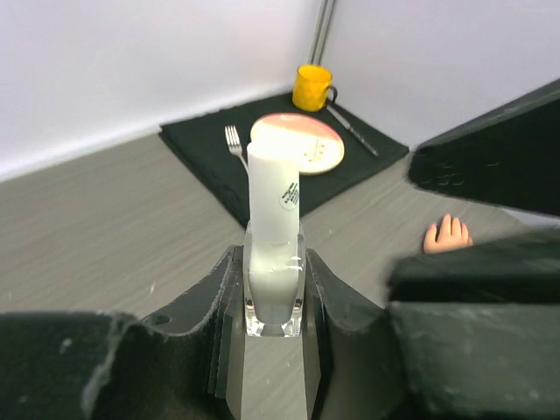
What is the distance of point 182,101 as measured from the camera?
76.6 cm

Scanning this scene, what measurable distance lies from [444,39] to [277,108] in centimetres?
39.3

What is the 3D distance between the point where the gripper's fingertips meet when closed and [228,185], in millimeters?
496

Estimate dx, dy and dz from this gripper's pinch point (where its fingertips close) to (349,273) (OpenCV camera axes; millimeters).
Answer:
(114, 81, 404)

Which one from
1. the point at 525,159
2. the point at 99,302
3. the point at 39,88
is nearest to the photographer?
the point at 525,159

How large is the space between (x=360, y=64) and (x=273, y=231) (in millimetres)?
901

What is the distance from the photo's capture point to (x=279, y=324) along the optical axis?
12.0 cm

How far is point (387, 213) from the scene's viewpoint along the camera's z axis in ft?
2.186

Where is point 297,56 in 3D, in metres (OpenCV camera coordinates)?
(0.047, -0.428, 0.941)

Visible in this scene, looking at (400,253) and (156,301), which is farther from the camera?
(400,253)

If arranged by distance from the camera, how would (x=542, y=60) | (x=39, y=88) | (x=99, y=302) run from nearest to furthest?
(x=99, y=302), (x=39, y=88), (x=542, y=60)

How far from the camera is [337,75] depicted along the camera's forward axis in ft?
3.131

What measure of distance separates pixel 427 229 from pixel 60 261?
617 mm

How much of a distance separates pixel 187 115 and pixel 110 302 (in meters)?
0.471

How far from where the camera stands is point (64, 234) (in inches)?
20.25

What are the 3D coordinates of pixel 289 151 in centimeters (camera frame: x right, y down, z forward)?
(0.2, -1.7, 9.7)

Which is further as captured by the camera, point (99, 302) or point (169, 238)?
point (169, 238)

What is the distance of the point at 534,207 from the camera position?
0.094 meters

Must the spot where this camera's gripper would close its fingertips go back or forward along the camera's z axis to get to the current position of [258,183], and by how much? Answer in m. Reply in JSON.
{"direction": "back", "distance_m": 0.052}

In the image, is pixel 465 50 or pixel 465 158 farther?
pixel 465 50

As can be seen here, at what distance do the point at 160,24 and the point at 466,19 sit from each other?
1.959ft

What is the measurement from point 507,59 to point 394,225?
1.290 feet

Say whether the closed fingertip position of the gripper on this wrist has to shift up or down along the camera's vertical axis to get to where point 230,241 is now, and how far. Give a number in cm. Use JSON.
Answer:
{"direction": "down", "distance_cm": 3.0}

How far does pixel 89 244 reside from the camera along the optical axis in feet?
1.673

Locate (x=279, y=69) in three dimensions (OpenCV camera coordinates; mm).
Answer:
(-3, -382, 921)

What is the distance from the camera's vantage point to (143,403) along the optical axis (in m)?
0.042

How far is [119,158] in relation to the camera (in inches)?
25.43
